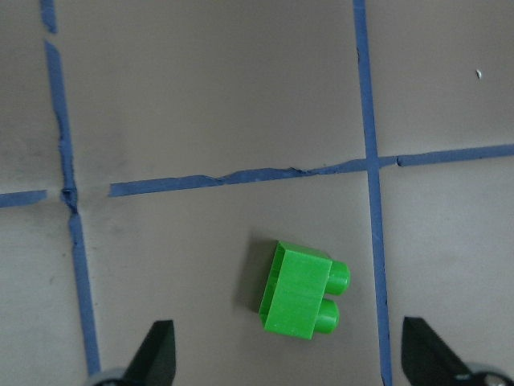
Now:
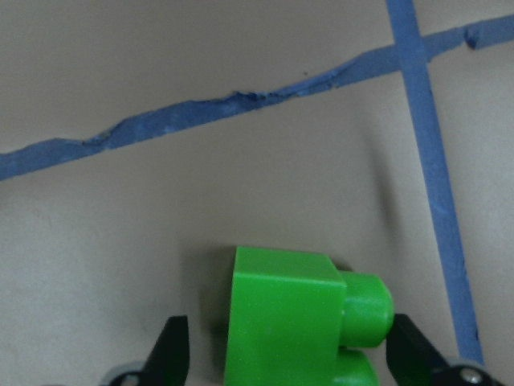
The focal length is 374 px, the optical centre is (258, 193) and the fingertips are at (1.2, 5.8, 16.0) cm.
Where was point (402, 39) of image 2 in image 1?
[369, 156]
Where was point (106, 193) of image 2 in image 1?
[221, 205]
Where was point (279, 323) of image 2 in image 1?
[300, 275]
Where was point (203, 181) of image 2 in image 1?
[269, 206]
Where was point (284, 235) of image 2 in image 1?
[302, 239]
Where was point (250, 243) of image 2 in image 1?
[284, 240]
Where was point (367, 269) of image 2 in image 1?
[339, 259]
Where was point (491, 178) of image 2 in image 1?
[401, 226]
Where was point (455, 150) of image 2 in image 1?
[386, 210]
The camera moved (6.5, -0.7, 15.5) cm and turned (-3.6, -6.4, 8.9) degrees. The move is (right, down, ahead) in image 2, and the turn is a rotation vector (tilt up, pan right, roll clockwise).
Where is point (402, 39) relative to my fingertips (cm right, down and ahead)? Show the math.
In image 1: (369, 156)
Lens distortion: small
With the camera's turn undone = (369, 156) rotated by (3.6, 6.4, -8.9) degrees = (408, 109)
Shift in y = 109 − 39 = 70 px
Pixels from centre = 109 − 193 = -84 px
Depth = (focal length × move down − pixels from centre × move ahead) / shift = (374 × (-0.7) − (-84) × 15.5) / 70 = (-261.8 − (-1302)) / 70 = 1040.2 / 70 = 14.9 cm
Right of the camera = (x − centre x) × depth / focal length = (402 − 258) × 14.9 / 374 = 5.7 cm
Down from the camera = (y − centre y) × depth / focal length = (39 − 193) × 14.9 / 374 = -6.1 cm
Offset = (right, down, depth) − fingertips = (5.7, -6.1, 14.9) − (1.2, 5.8, 16.0) = (4.5, -11.9, -1.1) cm
Would closing now pinch that exact spot? no
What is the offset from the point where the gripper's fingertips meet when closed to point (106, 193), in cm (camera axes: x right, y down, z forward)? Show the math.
In image 1: (221, 205)
Lens distortion: small
With the camera's turn undone = (221, 205) rotated by (3.6, 6.4, -8.9) degrees = (263, 184)
Shift in x = 263 − 106 = 157 px
Pixels from centre = 263 − 258 = 5 px
Depth = (focal length × move right − pixels from centre × move ahead) / shift = (374 × 6.5 − 5 × 15.5) / 157 = (2431 − 77.5) / 157 = 2353.5 / 157 = 15.0 cm
Right of the camera = (x − centre x) × depth / focal length = (106 − 258) × 15.0 / 374 = -6.1 cm
Down from the camera = (y − centre y) × depth / focal length = (193 − 193) × 15.0 / 374 = 0.0 cm
Offset = (right, down, depth) − fingertips = (-6.1, 0.0, 15.0) − (1.2, 5.8, 16.0) = (-7.3, -5.8, -1.0) cm
Would closing now pinch that exact spot? no
